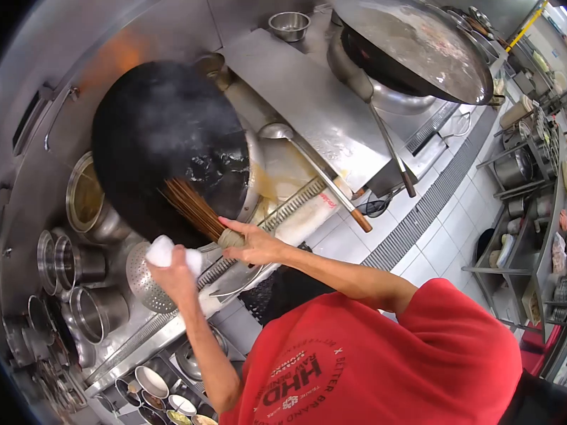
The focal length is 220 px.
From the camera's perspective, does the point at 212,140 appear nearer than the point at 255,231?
No

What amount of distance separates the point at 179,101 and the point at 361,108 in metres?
0.629

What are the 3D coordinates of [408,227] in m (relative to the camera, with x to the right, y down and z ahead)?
(0.914, 0.111, 1.415)

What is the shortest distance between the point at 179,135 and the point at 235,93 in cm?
40.4

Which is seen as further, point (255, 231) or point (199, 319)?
point (255, 231)

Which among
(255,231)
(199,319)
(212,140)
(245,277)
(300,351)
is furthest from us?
(245,277)

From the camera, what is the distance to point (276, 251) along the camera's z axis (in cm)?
38.3

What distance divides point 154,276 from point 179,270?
5.7cm

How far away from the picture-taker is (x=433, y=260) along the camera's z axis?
130.8 cm

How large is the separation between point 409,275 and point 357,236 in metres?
0.495

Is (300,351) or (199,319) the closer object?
(300,351)

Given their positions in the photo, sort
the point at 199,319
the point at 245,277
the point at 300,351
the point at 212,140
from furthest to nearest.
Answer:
the point at 245,277 → the point at 212,140 → the point at 199,319 → the point at 300,351

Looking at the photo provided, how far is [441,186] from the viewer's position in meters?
1.419

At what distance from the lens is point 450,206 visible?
4.553ft

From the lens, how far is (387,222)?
55.23 inches

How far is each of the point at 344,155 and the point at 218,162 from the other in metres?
0.403

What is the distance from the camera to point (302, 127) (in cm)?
71.8

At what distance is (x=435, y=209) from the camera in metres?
1.421

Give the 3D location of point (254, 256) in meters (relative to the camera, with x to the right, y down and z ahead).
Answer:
(-0.051, 0.078, 0.377)

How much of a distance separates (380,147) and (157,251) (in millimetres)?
723

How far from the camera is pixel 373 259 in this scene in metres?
1.437

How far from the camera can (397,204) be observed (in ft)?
4.474

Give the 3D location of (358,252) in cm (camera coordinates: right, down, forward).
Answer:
(51.6, 28.0, 143.4)
